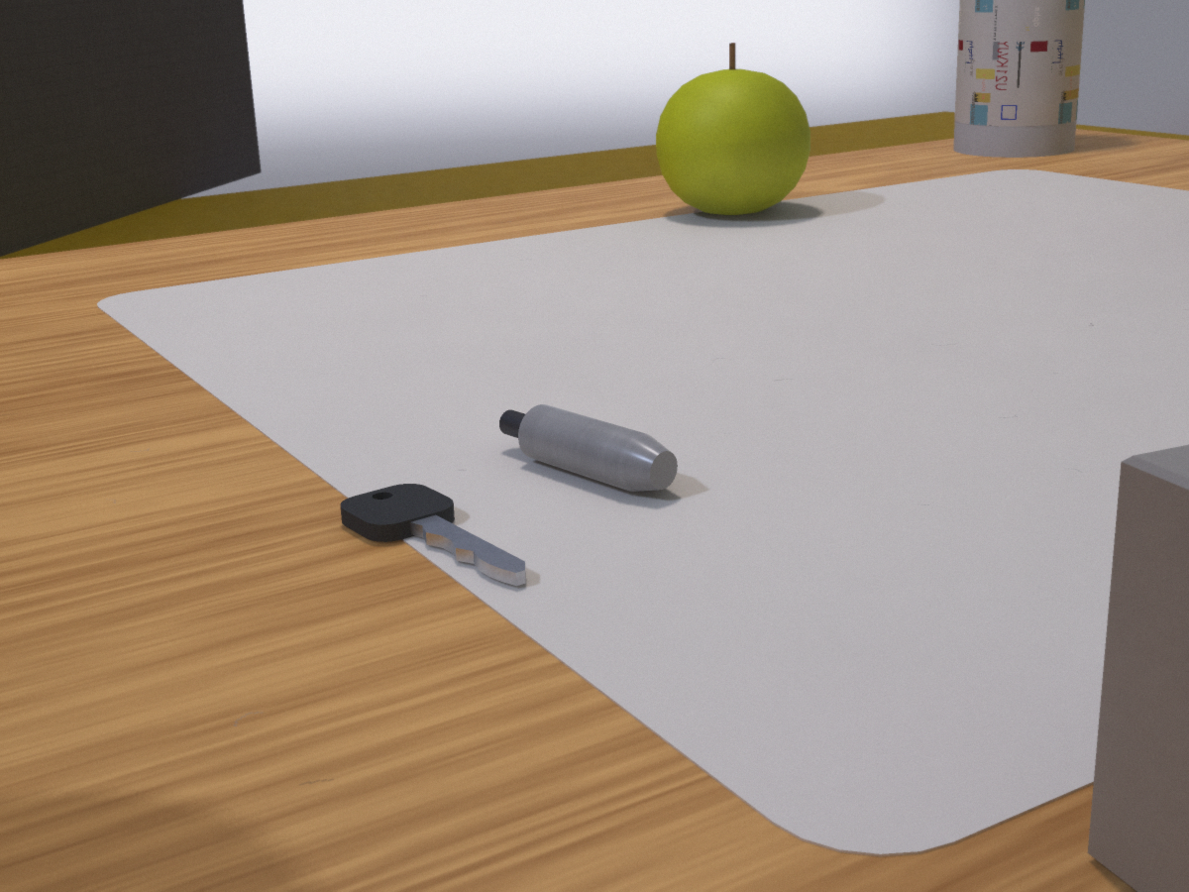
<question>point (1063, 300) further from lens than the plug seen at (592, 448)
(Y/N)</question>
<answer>Y</answer>
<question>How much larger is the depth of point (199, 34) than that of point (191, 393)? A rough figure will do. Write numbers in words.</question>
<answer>four thousand four hundred sixty-seven millimetres</answer>
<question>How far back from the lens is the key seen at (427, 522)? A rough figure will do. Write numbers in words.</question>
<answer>two hundred seventy-three millimetres</answer>
